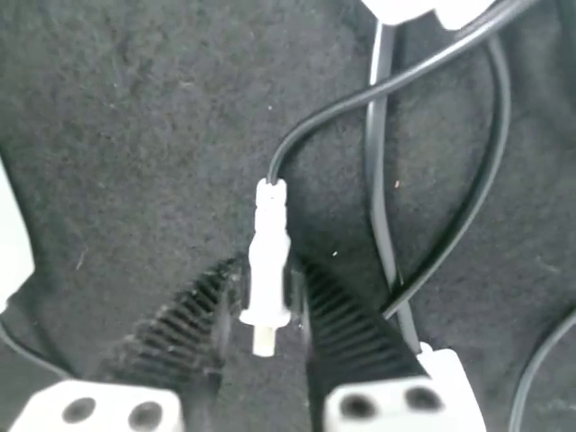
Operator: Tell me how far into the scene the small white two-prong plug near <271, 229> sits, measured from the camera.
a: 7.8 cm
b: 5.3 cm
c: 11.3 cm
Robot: c
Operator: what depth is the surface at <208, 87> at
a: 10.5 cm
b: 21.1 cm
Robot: a
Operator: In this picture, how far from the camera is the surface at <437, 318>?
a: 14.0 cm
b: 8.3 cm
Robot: a
